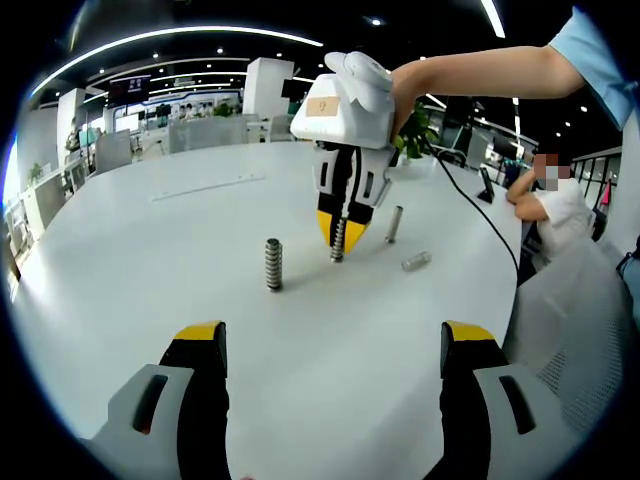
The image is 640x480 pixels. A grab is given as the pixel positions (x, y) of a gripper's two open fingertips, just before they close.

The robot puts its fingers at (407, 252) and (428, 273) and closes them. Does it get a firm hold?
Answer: Yes

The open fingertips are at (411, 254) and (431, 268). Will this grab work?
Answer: Yes

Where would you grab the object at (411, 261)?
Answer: [[409, 256], [425, 269]]

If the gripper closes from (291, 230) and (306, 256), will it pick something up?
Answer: No

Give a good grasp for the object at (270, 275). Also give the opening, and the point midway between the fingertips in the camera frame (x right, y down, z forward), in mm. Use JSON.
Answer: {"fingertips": [[259, 280], [286, 256]], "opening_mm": 44, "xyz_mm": [-53, 33, 197]}

